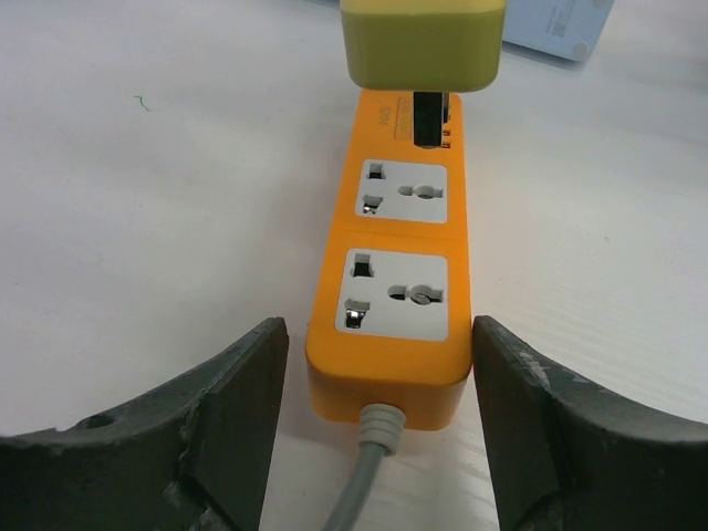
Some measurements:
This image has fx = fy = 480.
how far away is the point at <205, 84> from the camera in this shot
28.2 centimeters
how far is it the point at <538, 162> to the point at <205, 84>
19.3 centimeters
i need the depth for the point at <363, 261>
15.6 centimeters
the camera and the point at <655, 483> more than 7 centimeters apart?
nope
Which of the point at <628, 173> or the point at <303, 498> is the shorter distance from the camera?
the point at <303, 498>
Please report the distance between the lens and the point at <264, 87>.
28.0 centimeters
